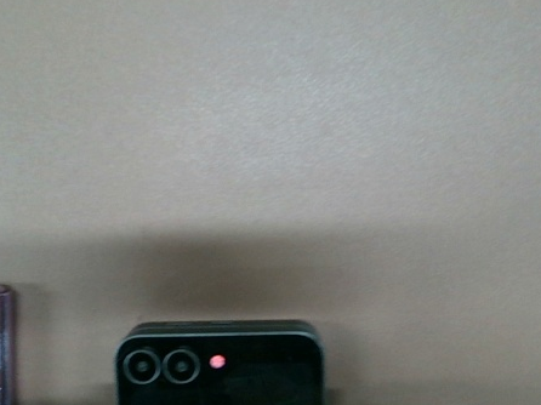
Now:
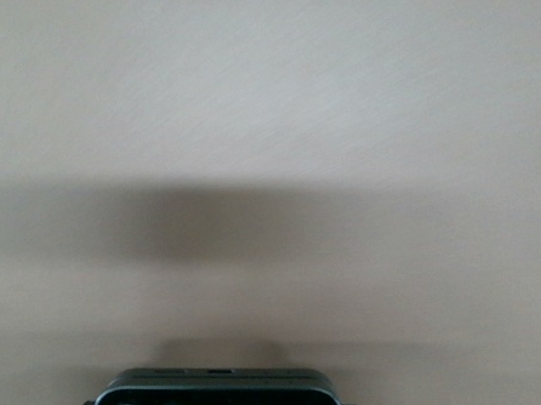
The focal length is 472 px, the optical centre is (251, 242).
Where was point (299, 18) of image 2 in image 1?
out of view
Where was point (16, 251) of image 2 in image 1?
[161, 163]
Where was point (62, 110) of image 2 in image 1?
out of view
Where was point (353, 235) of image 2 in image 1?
[537, 100]
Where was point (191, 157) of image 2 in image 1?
[349, 31]
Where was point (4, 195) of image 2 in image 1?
[145, 100]
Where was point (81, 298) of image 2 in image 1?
[238, 209]
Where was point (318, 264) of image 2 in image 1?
[501, 138]
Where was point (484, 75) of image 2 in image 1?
out of view
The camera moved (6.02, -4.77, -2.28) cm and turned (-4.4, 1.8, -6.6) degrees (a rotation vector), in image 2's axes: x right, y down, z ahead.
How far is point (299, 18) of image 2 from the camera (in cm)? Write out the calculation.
In image 1: out of view, so can't triangulate
Estimated depth ~ 16.8 cm
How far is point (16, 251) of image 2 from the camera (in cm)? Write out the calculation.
In image 1: (161, 163)
Lens distortion: small
Corrected for the turn = (161, 163) rotated by (4.4, -1.8, 6.6) degrees = (156, 114)
Shift in x = 156 - 16 = 140 px
Pixels from centre = 156 - 251 = -95 px
Depth = (focal length * move right - pixels from centre * move ahead) / shift = (472 * 6.02 - (-95) * (-2.28)) / 140 = (2841.44 - 216.6) / 140 = 2624.84 / 140 = 18.7 cm
